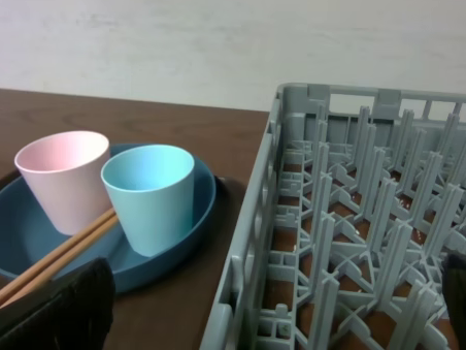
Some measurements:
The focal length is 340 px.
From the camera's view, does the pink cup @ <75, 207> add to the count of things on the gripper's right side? No.
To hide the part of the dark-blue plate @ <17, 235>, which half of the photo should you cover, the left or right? Left.
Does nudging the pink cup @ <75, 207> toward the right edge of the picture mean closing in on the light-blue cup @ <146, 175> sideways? Yes.
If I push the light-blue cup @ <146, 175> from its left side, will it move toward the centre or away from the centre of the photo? Toward the centre.
